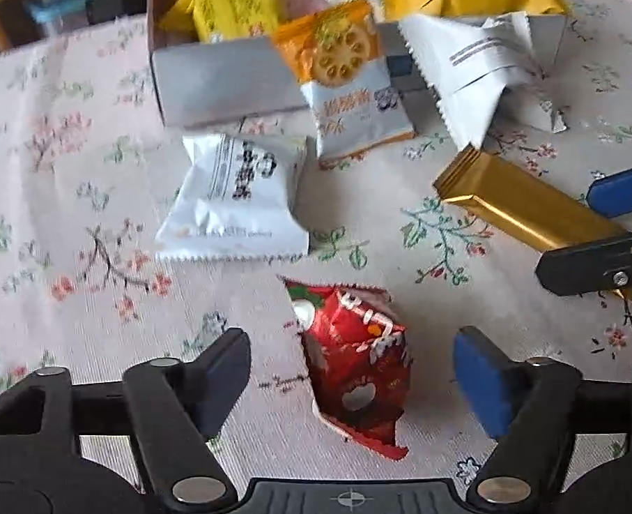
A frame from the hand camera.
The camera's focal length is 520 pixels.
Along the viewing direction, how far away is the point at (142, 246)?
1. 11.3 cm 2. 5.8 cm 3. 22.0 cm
3
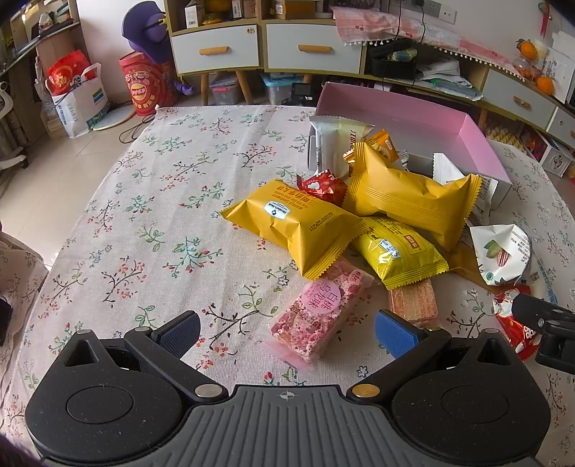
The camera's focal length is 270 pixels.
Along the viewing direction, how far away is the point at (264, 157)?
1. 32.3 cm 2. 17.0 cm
1
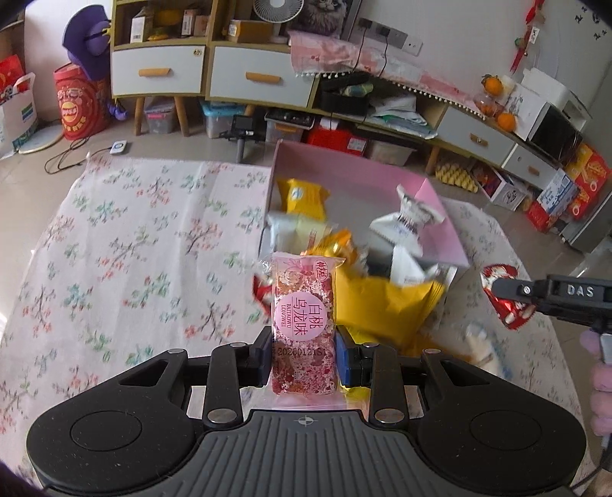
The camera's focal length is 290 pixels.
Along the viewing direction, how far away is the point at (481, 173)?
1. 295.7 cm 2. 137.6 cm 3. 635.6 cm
2
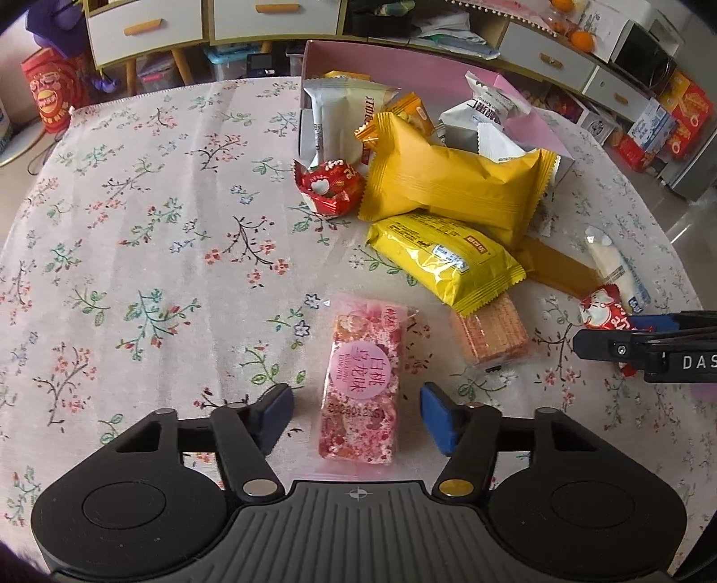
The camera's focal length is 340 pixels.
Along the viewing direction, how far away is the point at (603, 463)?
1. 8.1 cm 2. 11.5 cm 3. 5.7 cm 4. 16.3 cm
3
